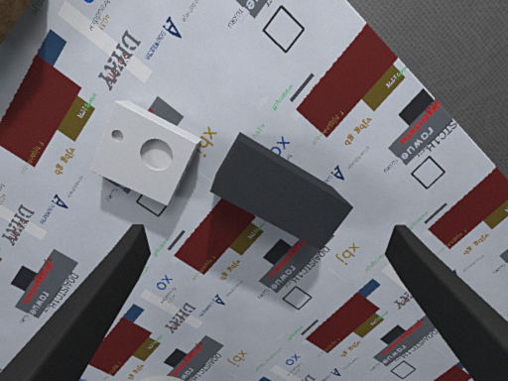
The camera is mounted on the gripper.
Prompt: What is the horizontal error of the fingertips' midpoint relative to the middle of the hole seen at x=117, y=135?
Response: 111 millimetres

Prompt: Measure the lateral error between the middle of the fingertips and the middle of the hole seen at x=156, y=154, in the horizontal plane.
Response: 81 millimetres

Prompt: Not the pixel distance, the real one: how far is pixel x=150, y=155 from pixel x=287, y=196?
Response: 113 millimetres

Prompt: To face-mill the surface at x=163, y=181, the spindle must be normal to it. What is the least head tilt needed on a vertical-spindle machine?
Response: 0 deg

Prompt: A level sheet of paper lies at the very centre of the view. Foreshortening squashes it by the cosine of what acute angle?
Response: 19 deg

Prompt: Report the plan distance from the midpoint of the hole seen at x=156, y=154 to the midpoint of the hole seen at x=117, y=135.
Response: 31 millimetres

